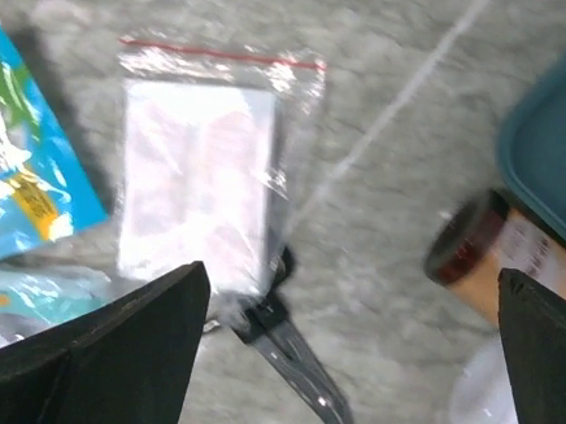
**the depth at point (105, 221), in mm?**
approximately 273 mm

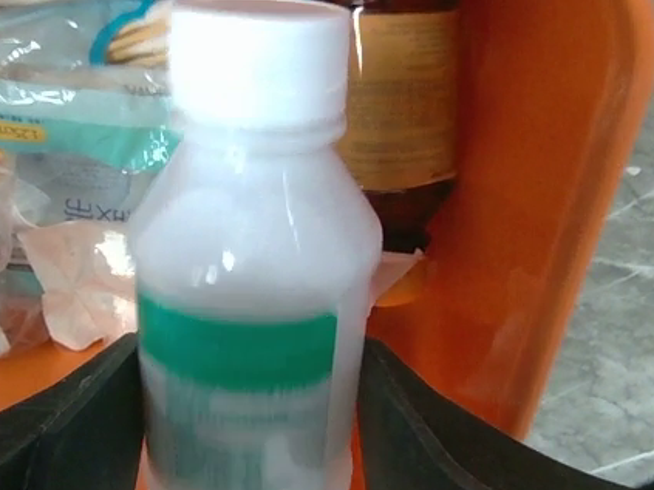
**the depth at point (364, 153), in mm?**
approximately 191 mm

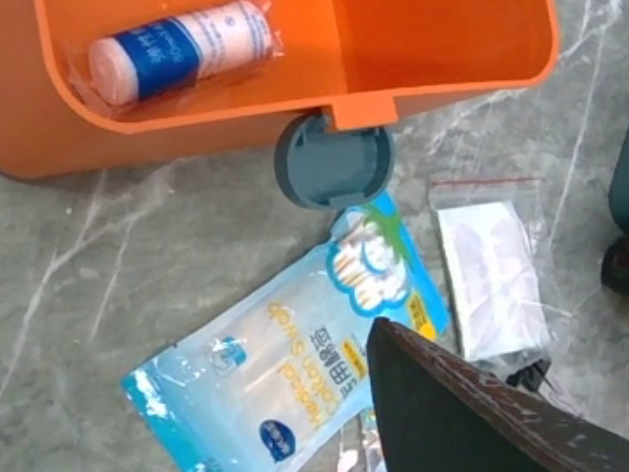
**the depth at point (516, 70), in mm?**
approximately 340 mm

